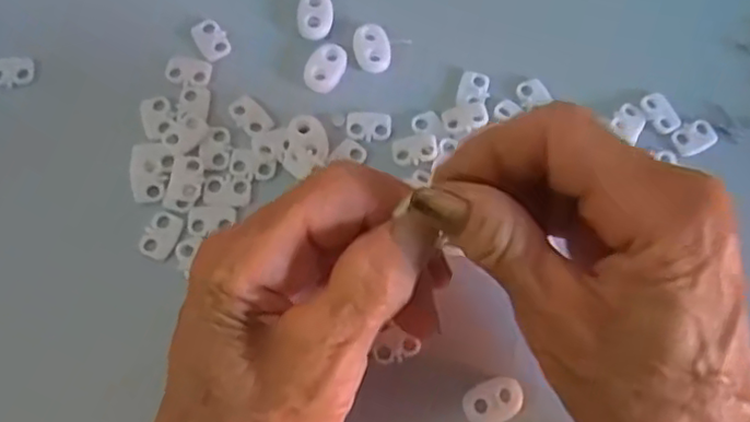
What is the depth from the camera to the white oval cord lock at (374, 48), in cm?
28.5
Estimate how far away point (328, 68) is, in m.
0.278
